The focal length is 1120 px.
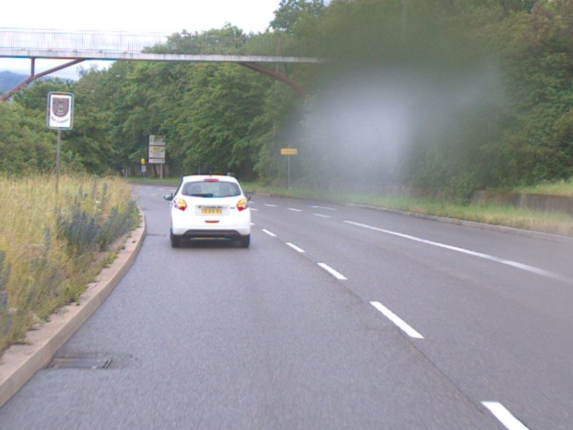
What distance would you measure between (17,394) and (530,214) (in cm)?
2638

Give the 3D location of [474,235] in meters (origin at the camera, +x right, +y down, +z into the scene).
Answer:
(4.88, 0.51, 29.19)

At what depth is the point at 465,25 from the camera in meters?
64.3

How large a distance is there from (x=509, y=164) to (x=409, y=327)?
90.8ft

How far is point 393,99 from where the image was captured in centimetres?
5610

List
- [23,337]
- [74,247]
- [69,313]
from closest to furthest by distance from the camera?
[23,337] → [69,313] → [74,247]

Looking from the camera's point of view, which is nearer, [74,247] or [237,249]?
[74,247]

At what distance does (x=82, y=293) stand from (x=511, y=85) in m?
29.2

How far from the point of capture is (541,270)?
61.0 feet

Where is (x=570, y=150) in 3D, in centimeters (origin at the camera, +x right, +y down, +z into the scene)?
(936, -205, 3702)

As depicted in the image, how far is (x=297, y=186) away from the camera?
74017 mm

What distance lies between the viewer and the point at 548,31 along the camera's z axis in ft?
134

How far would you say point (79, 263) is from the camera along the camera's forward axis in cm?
1501

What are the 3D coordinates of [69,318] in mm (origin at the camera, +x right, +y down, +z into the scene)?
(-2110, 962, 10997)

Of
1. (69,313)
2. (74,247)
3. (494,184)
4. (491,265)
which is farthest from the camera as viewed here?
(494,184)

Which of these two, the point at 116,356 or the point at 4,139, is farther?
the point at 4,139

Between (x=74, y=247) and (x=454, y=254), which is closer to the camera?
(x=74, y=247)

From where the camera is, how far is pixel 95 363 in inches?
371

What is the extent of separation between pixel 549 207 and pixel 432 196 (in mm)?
13183

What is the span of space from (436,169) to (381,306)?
32995 mm

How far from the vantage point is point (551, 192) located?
3473 centimetres

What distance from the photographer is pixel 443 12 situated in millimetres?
76998

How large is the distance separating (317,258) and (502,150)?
1880 cm
